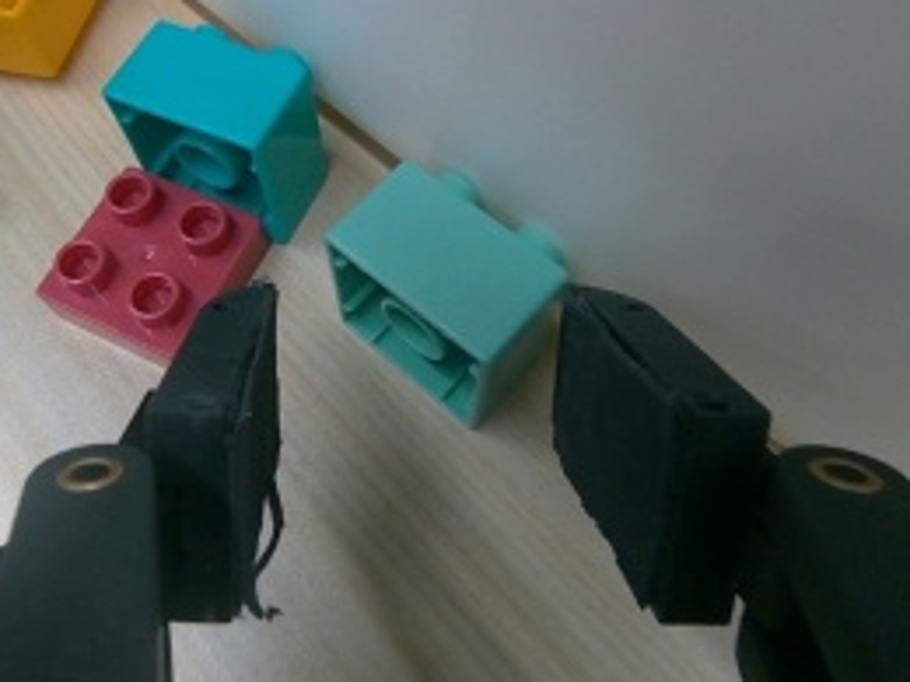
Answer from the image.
1. Cutting the print down the middle and keeping only the right piece, would you still have most of the teal brick seen at column 218, row 120?
no
2. Poking the teal brick seen at column 218, row 120 so it drifts away from the teal-green brick seen at column 442, row 295: right or left side, as the camera sees it?
right
3. To stack the teal-green brick seen at column 442, row 295 on top of the dark red brick seen at column 152, row 264, which way across the picture must the teal-green brick seen at column 442, row 295 be moved, left or right?
left
4. A puck slides from the dark red brick seen at column 152, row 264 horizontally toward the right border of the image. Will it go over the image's central vertical line?
yes
